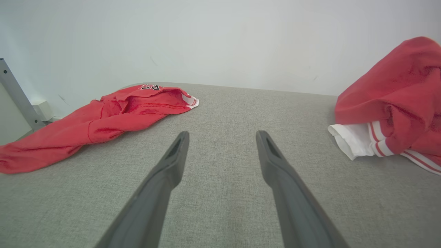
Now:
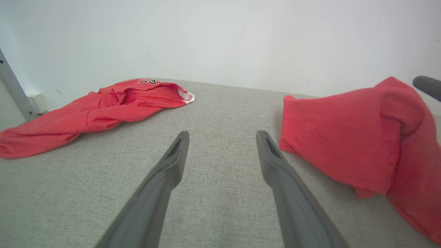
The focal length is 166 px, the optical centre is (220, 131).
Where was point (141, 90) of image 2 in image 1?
[144, 97]
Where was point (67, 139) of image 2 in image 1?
[68, 152]
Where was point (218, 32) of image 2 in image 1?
[221, 32]
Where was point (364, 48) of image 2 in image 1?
[373, 42]
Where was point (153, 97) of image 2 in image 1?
[156, 104]
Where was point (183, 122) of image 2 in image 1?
[188, 129]
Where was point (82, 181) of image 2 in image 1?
[86, 197]
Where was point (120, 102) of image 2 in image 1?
[123, 111]
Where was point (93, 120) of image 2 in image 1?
[95, 131]
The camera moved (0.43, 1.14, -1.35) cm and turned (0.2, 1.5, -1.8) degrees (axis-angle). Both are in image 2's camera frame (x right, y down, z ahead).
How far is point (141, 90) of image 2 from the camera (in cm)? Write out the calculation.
Same point in image 1: (144, 97)
Lens distortion: small
Without the rotation = (144, 97) rotated by (-0.2, -1.5, 1.8) degrees = (140, 95)
Disparity in y = 95 - 90 = 5 px, too small to triangulate
Depth ≈ 29.3 cm
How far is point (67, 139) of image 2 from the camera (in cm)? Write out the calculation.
Same point in image 1: (68, 152)
Lens distortion: too large to triangulate
Depth ≈ 22.7 cm
